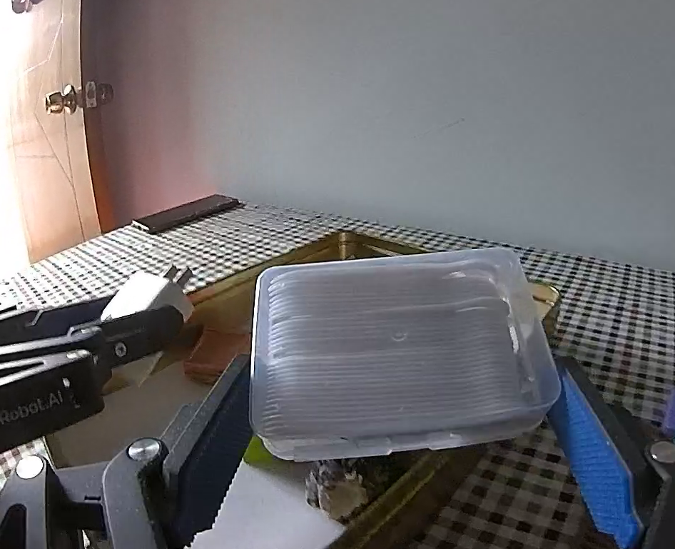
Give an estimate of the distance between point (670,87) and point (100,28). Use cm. approximately 96.3 cm
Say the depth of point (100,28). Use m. approximately 0.703 m
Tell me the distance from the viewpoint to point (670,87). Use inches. approximately 11.1 in
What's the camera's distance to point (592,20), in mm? approximately 301 mm
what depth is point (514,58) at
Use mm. approximately 363 mm
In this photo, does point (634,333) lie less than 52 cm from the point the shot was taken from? yes
